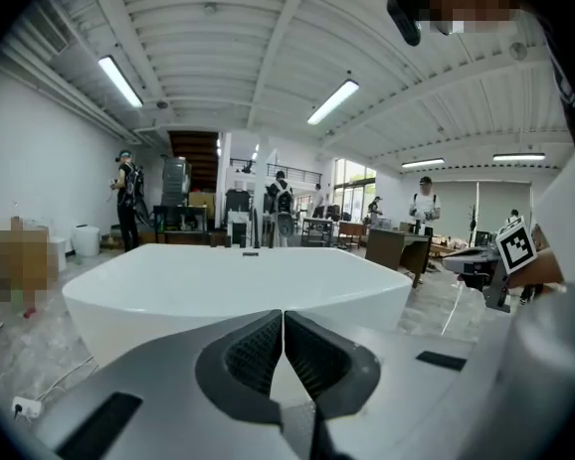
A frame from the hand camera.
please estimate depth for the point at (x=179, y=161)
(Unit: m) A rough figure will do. 2.69
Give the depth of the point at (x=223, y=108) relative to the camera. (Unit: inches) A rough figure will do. 91
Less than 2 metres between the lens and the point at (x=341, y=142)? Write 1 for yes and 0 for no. 0
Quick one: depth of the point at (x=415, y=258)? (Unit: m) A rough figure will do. 1.68
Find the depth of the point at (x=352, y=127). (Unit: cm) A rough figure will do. 248
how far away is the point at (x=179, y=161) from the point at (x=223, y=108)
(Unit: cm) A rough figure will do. 145
